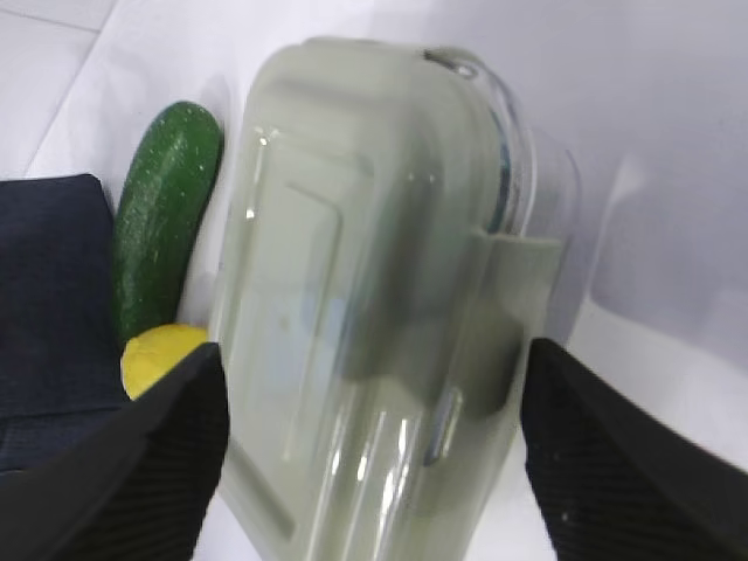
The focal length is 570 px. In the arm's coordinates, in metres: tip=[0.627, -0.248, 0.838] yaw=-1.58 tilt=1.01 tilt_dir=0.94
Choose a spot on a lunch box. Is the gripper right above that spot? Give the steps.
Lunch box: pixel (374, 235)
Going straight down, the gripper lands at: (370, 379)
Error right in the image ≈ 0.008 m
Error up in the image ≈ 0.030 m
Image right, in the arm's axes = (cos(yaw), sin(yaw)) = (cos(-1.58), sin(-1.58)) = (-0.009, -1.000)
Image up, in the arm's axes = (-sin(yaw), cos(yaw)) = (1.000, -0.009)
Move = error right * image right + error up * image up = 0.008 * (-0.009, -1.000) + 0.030 * (1.000, -0.009) = (0.030, -0.008) m
Target = tip + move = (0.627, -0.248) + (0.030, -0.008) = (0.657, -0.256) m
Distance to move = sqrt(0.030^2 + (-0.008)^2) = 0.031 m
Lined up (within 0.02 m)? 0.031 >= 0.02, so no
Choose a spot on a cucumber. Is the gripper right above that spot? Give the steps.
Cucumber: pixel (165, 217)
Going straight down, the gripper lands at: (370, 379)
Error right in the image ≈ -0.213 m
Error up in the image ≈ 0.065 m
Image right, in the arm's axes = (cos(yaw), sin(yaw)) = (cos(-1.58), sin(-1.58)) = (-0.009, -1.000)
Image up, in the arm's axes = (-sin(yaw), cos(yaw)) = (1.000, -0.009)
Move = error right * image right + error up * image up = -0.213 * (-0.009, -1.000) + 0.065 * (1.000, -0.009) = (0.067, 0.212) m
Target = tip + move = (0.627, -0.248) + (0.067, 0.212) = (0.694, -0.036) m
Distance to move = sqrt(0.067^2 + 0.212^2) = 0.222 m
Lined up (within 0.02 m)? 0.222 >= 0.02, so no
